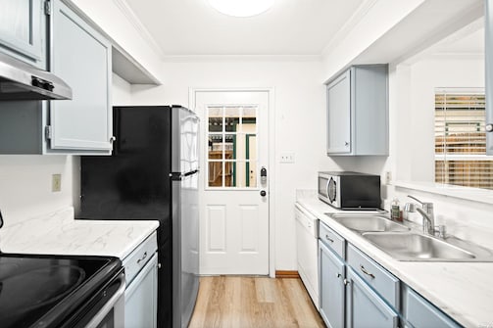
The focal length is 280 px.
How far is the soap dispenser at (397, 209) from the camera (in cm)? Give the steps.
Opposite edges: (395, 197), (397, 221)
Actual size ≈ 17.9 cm
Size in the image = √((397 − 395)² + (221 − 197)²) = 24 px
Depth = focal length × actual size ÷ size in the image = 280 × 17.9 ÷ 24 = 208.8 cm
